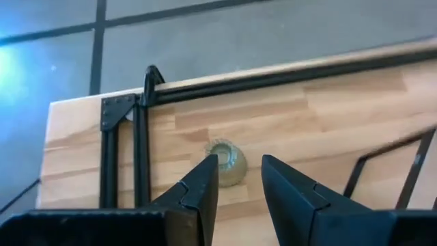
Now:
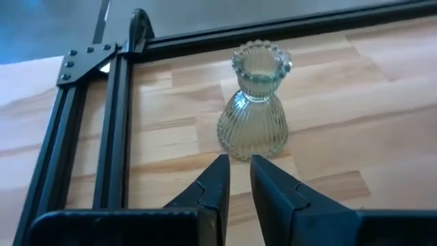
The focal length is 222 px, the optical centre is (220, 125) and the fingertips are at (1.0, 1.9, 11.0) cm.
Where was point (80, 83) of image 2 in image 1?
[114, 128]
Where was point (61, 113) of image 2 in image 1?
[106, 151]
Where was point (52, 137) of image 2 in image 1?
[104, 168]
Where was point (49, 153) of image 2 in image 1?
[104, 179]
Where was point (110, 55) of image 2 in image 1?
[132, 106]
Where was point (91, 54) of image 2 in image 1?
[119, 104]
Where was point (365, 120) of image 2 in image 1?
[301, 162]
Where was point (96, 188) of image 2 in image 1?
[135, 200]
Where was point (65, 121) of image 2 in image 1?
[110, 159]
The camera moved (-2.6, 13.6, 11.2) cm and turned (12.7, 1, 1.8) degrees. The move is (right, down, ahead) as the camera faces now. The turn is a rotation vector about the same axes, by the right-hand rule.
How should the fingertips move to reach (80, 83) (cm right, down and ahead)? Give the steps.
Same point in image 1: (114, 128)
Lens distortion: small
Corrected for the turn = (114, 128) rotated by (-12.7, -1, -1.8) degrees = (107, 182)
Shift in y = 182 − 83 = 99 px
Pixels from centre = 182 − 125 = 57 px
Depth = (focal length × move down − pixels from centre × move ahead) / shift = (222 × 13.6 − 57 × 11.2) / 99 = (3019.2 − 638.4) / 99 = 2380.8 / 99 = 24.0 cm
Right of the camera ≈ -15.3 cm
Down from the camera ≈ -4.5 cm
Offset = (right, down, depth) − fingertips = (-15.3, -4.5, 24.0) − (1.0, 1.9, 11.0) = (-16.3, -6.4, 13.0) cm
Would closing now pinch that exact spot? no
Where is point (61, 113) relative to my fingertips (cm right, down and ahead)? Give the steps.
Same point in image 1: (106, 151)
Lens distortion: small
Corrected for the turn = (106, 151) rotated by (-12.7, -1, -1.8) degrees = (96, 208)
Shift in y = 208 − 113 = 95 px
Pixels from centre = 208 − 125 = 83 px
Depth = (focal length × move down − pixels from centre × move ahead) / shift = (222 × 13.6 − 83 × 11.2) / 95 = (3019.2 − 929.6) / 95 = 2089.6 / 95 = 22.0 cm
Right of the camera ≈ -16.0 cm
Down from the camera ≈ -1.2 cm
Offset = (right, down, depth) − fingertips = (-16.0, -1.2, 22.0) − (1.0, 1.9, 11.0) = (-17.0, -3.1, 11.0) cm
Would closing now pinch that exact spot? no
